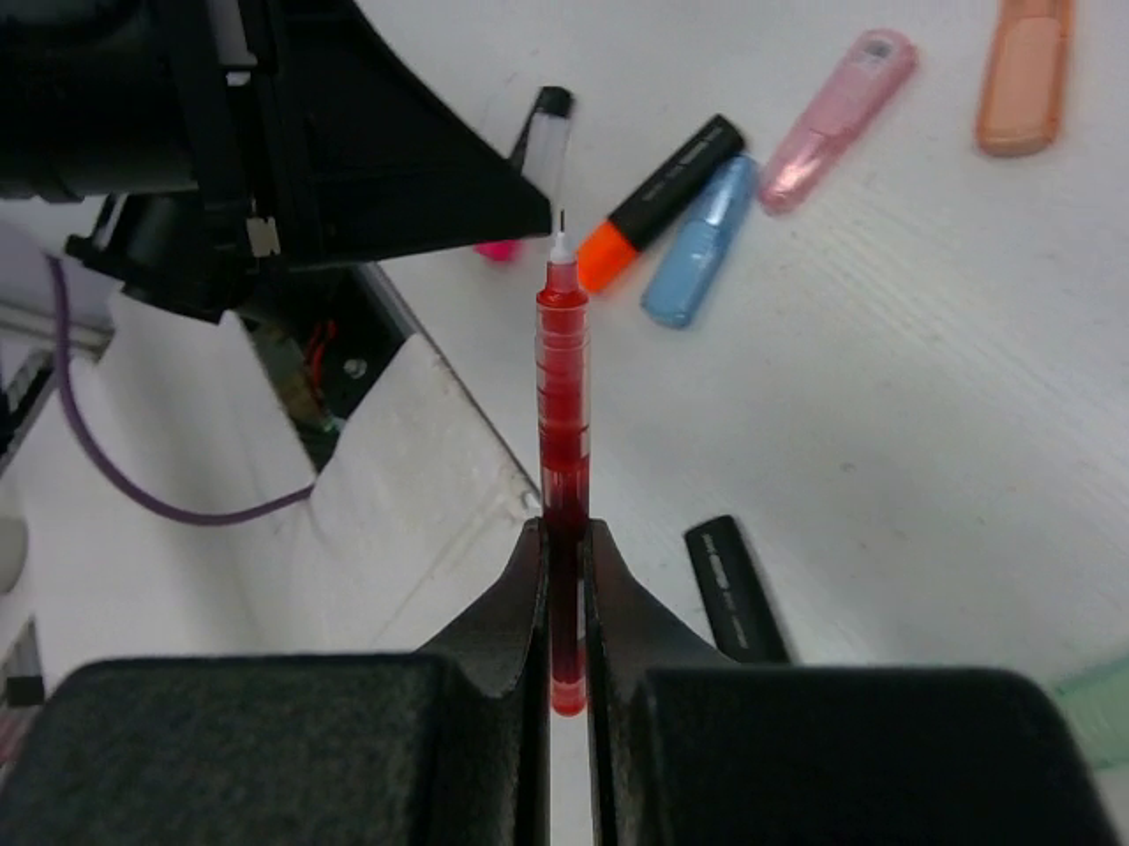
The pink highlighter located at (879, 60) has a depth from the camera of 287 millimetres.
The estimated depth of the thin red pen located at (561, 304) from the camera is 115 millimetres.
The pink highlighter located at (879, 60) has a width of 25 millimetres.
